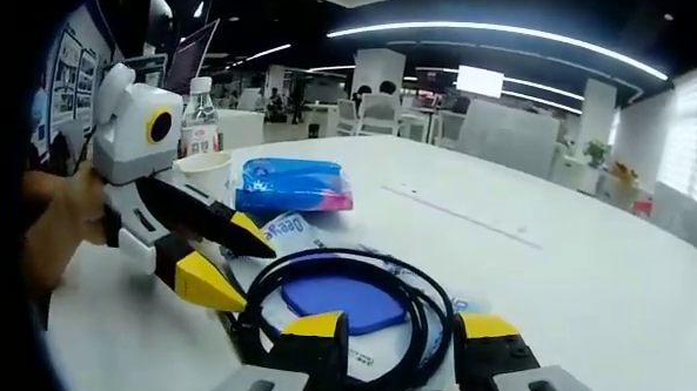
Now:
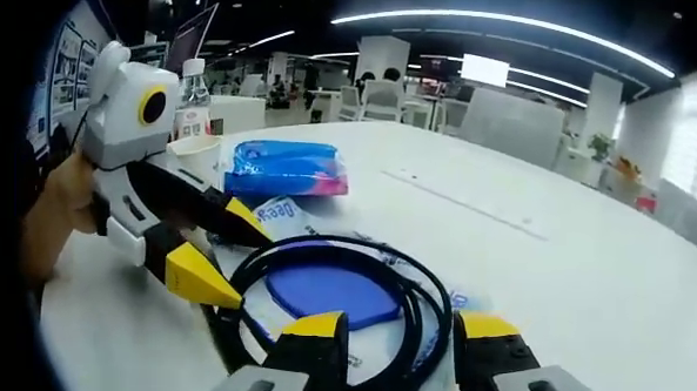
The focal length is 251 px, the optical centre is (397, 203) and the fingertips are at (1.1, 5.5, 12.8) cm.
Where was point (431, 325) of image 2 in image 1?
[435, 327]
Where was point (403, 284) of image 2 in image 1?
[409, 292]
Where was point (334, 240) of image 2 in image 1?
[341, 252]
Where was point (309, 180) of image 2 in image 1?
[317, 196]
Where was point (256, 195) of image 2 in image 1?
[267, 211]
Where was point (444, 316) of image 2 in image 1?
[447, 319]
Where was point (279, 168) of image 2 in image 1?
[286, 185]
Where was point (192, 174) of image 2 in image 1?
[198, 189]
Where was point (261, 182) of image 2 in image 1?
[271, 199]
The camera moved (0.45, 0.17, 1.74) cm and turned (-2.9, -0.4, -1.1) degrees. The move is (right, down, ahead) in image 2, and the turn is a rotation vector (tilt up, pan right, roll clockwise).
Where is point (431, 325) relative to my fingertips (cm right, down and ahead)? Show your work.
Match in image 1: (435, 327)
Lens distortion: too large to triangulate
Depth ≈ 14.3 cm
Right of the camera ≈ 2.1 cm
Down from the camera ≈ 7.6 cm
From the fingertips = (right, down, depth) − fingertips = (2.1, 7.6, 14.3) − (1.1, 5.5, 12.8) = (1.0, 2.1, 1.5) cm
Would the fingertips close on that exact spot? no
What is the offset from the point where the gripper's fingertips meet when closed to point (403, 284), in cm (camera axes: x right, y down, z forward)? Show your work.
Match in image 1: (409, 292)
Lens distortion: small
With the camera's turn undone = (409, 292) rotated by (2.9, 0.4, 1.1) degrees = (409, 278)
Parallax in x = 409 − 403 = 6 px, too small to triangulate
Depth ≈ 16.5 cm
Right of the camera ≈ 0.4 cm
Down from the camera ≈ 5.6 cm
From the fingertips = (right, down, depth) − fingertips = (0.4, 5.6, 16.5) − (1.1, 5.5, 12.8) = (-0.7, 0.1, 3.7) cm
Would the fingertips close on that exact spot? no
